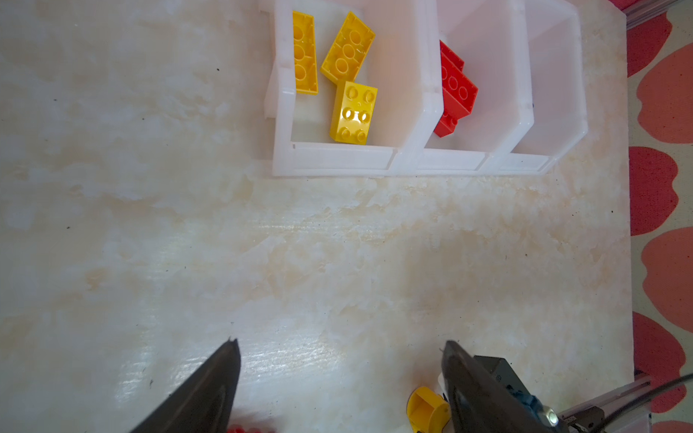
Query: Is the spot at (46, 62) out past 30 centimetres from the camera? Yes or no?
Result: No
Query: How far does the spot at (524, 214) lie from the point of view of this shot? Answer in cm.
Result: 37.4 centimetres
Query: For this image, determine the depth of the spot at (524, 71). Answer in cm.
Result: 24.9 centimetres
